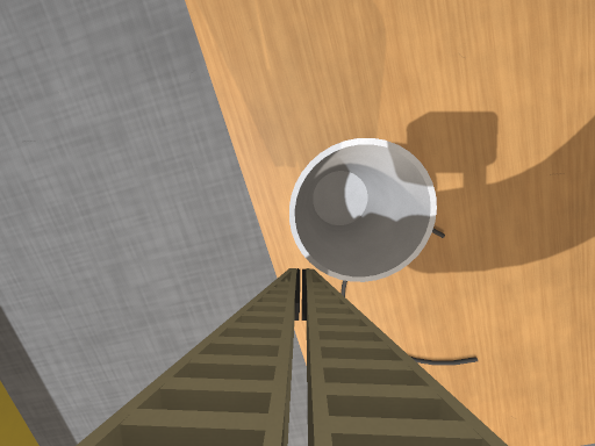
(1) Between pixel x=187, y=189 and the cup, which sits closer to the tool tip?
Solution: The cup
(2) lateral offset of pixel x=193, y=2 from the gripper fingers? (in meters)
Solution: Left: 0.084 m
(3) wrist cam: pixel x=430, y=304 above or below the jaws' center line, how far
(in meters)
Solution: Down: 0.056 m
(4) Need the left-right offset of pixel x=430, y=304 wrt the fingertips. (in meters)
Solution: Right: 0.123 m
